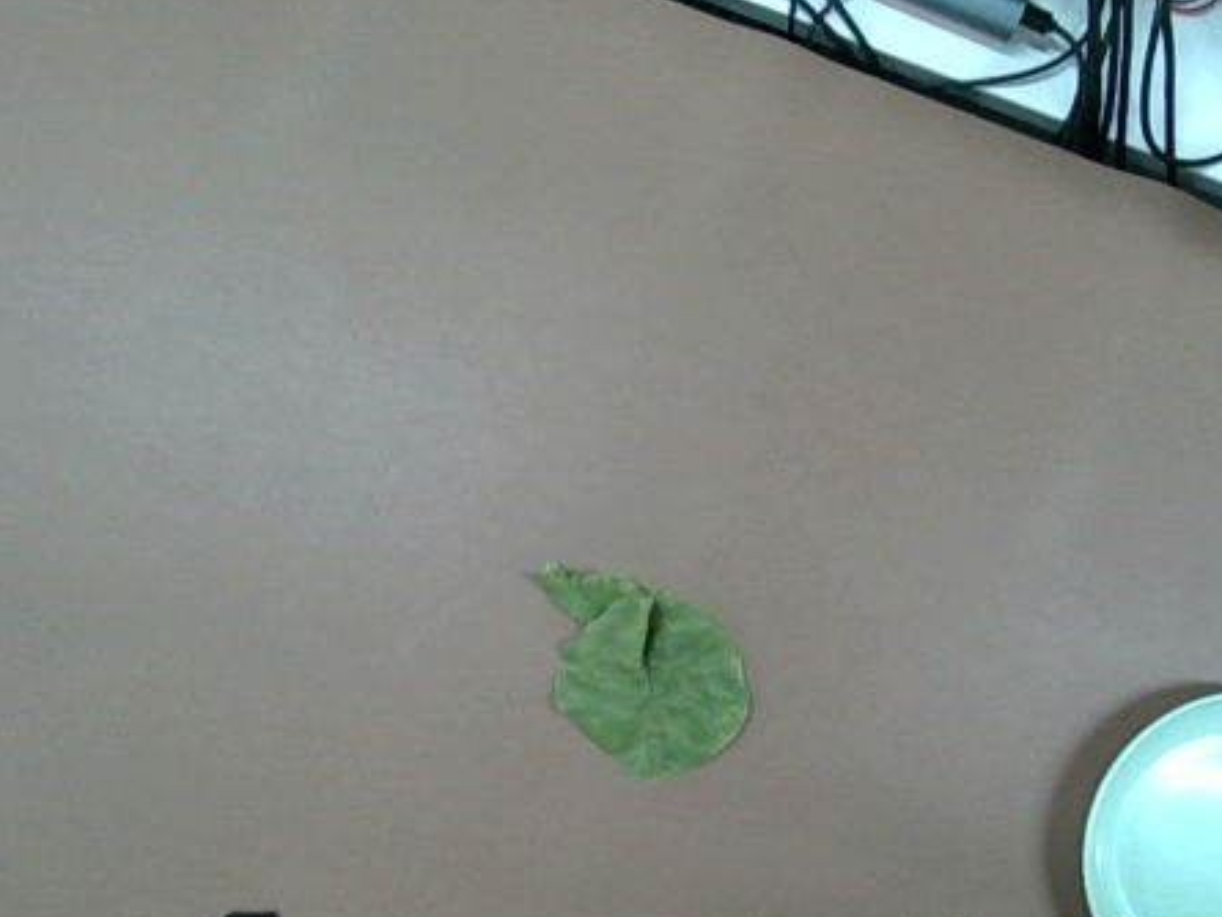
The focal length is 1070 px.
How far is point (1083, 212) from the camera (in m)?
0.657
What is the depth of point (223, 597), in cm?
63.1
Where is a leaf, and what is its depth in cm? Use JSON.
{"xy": [652, 682], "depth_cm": 63.3}
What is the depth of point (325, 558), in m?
0.634
